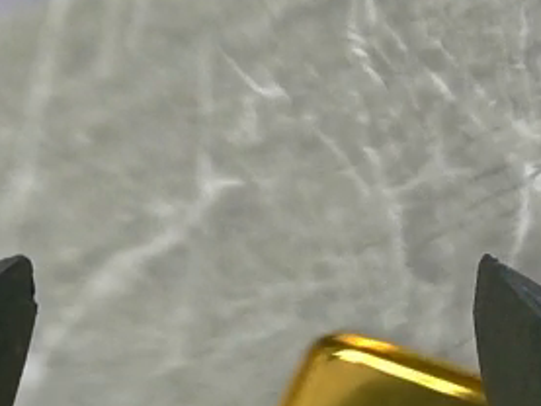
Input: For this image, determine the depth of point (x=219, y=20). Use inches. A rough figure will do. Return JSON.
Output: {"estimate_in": 20}
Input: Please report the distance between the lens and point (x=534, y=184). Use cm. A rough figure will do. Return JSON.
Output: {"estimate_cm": 40}
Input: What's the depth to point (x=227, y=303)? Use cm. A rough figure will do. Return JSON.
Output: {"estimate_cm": 40}
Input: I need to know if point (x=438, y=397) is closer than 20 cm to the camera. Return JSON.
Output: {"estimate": false}
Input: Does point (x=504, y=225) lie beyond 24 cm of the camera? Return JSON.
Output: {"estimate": true}
